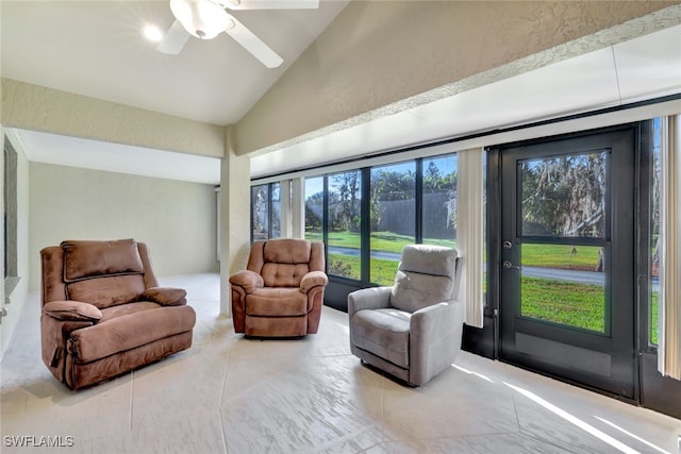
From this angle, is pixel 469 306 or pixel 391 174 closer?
pixel 469 306

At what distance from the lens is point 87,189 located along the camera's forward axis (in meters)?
5.57

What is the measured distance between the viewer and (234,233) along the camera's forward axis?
3.83 metres

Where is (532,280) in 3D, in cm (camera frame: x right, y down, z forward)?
(170, 47, 263)

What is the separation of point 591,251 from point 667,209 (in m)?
0.53

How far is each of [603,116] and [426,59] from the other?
146 cm

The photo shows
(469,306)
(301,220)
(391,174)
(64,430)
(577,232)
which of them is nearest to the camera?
(64,430)

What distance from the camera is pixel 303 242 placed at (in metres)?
3.82

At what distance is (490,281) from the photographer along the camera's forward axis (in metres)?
2.83

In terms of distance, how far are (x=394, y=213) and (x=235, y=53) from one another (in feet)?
7.78

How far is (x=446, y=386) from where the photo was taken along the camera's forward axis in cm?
226

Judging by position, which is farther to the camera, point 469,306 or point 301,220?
point 301,220

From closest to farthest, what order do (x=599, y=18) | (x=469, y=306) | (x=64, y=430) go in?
1. (x=599, y=18)
2. (x=64, y=430)
3. (x=469, y=306)

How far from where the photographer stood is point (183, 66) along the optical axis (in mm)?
2668

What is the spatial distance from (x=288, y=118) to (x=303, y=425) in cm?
255

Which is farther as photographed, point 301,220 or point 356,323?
point 301,220

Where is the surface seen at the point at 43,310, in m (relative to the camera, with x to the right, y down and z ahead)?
(-2.25, 0.64, 2.25)

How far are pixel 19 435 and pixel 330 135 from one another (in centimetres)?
307

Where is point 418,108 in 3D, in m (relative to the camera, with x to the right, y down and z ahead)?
(0.61, -0.92, 2.31)

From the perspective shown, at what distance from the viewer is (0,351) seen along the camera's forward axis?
2605 millimetres

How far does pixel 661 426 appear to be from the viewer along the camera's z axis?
73.1 inches

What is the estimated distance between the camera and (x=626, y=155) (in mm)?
2160

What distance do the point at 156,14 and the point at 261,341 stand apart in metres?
2.92
